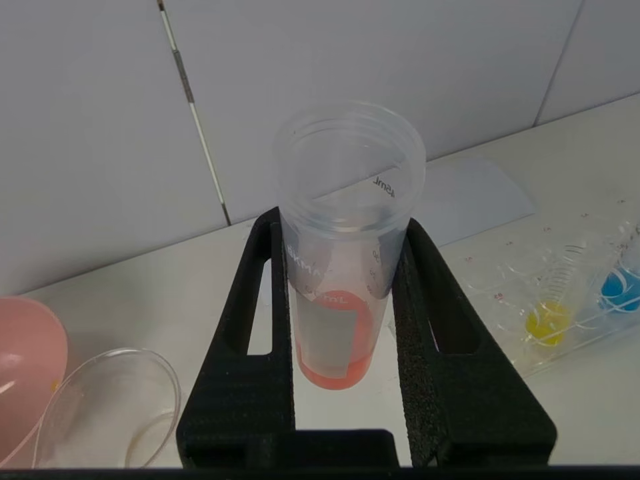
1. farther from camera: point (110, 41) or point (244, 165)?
Point (244, 165).
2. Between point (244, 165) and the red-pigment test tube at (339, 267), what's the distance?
342 mm.
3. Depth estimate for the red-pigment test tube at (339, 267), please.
103 mm.
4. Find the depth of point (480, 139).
531 mm.
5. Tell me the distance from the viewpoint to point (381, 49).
389 mm.
